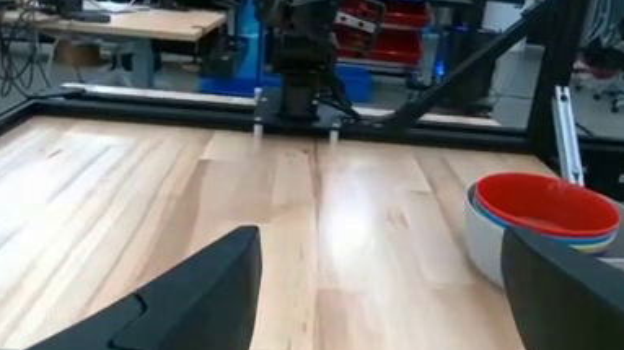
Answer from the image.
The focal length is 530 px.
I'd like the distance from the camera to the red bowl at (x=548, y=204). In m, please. It's about 0.488 m away.
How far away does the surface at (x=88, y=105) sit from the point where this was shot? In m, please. I'd say 0.783 m.
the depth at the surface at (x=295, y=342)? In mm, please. The camera is 364 mm from the surface at (x=295, y=342).
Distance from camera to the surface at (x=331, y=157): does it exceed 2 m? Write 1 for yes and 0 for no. 0
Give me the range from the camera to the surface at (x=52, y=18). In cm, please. That's 217.7 cm.
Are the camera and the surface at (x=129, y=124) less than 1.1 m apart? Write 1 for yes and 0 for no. 1
